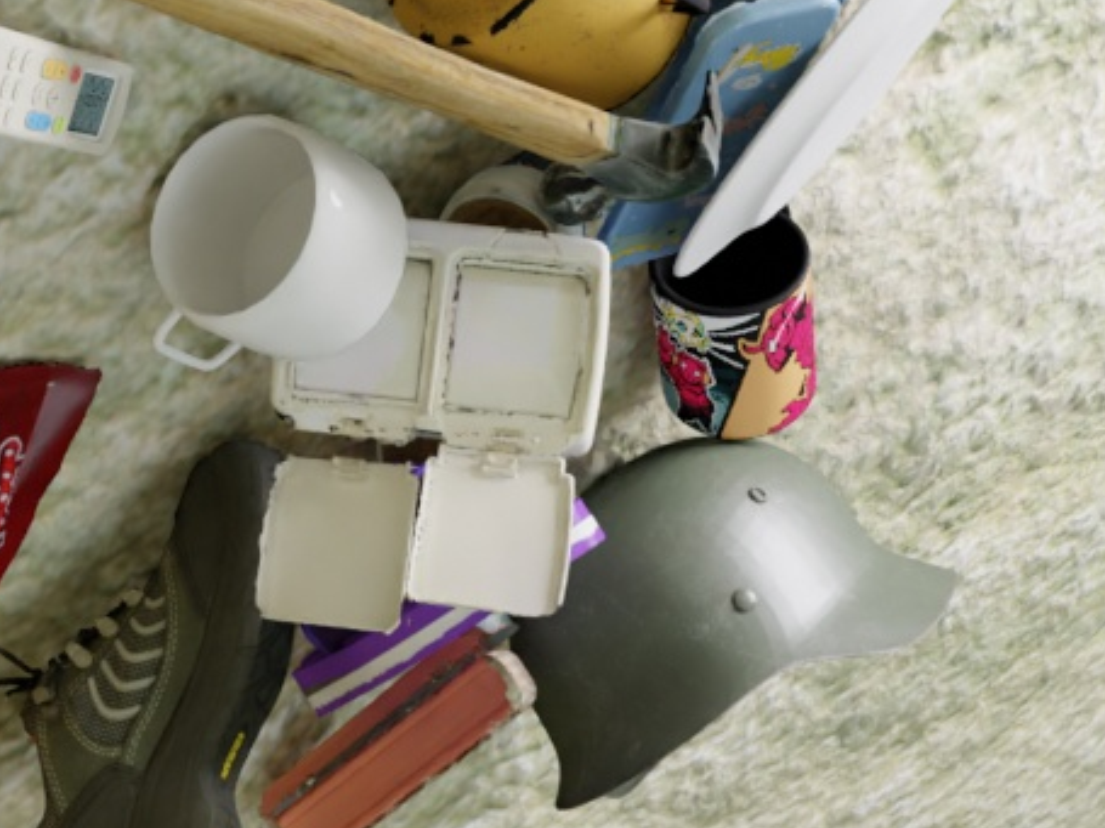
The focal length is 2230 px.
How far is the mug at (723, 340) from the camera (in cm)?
117.9
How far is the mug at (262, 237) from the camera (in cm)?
92.9
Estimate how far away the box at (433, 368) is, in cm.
94.9
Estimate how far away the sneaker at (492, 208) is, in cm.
108.2
